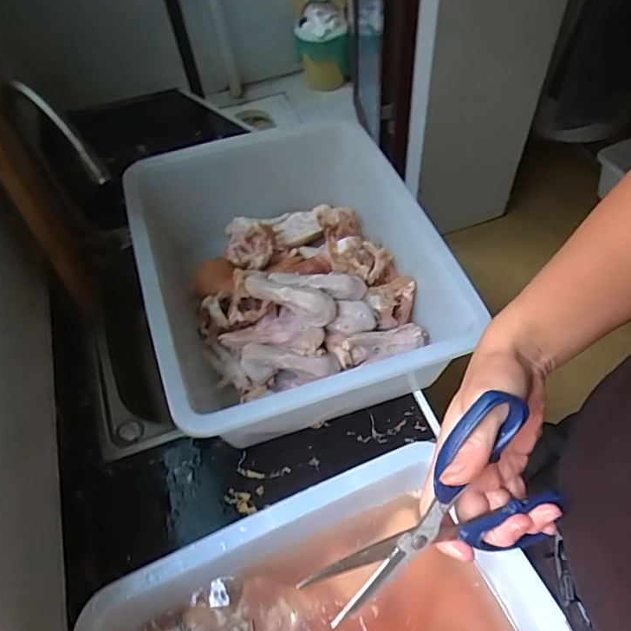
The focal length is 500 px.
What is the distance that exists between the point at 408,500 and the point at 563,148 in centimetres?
156.0

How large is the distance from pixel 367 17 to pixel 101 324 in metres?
1.38

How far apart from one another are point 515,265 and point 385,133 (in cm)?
77.0

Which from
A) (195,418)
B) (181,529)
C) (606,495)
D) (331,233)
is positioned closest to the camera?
(606,495)

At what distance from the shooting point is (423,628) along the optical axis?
17.25 inches

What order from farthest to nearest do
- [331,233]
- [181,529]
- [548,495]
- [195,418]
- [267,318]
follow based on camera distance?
[331,233], [267,318], [181,529], [195,418], [548,495]

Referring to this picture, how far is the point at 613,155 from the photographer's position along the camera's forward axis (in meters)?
1.43

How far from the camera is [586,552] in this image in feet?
0.96

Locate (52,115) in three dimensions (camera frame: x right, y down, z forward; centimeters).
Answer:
(-29.8, -22.3, 61.6)

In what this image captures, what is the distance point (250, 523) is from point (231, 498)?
6.72 inches

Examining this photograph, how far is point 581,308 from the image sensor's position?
1.096ft

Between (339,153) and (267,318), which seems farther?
(339,153)

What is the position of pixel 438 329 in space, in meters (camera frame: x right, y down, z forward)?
(0.179, 0.023, 0.717)

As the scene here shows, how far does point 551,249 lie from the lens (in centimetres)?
192.7

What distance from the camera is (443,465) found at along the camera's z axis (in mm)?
282

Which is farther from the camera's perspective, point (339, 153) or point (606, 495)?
point (339, 153)

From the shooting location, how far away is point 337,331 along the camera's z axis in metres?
0.69

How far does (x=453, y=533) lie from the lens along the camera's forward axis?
30.8 centimetres

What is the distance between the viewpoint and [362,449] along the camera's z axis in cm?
64.0

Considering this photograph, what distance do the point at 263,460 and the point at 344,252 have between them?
0.32m

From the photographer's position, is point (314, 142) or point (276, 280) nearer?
point (276, 280)

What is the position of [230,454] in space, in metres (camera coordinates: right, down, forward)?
(-0.112, 0.185, 0.644)

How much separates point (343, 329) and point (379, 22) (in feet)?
4.66
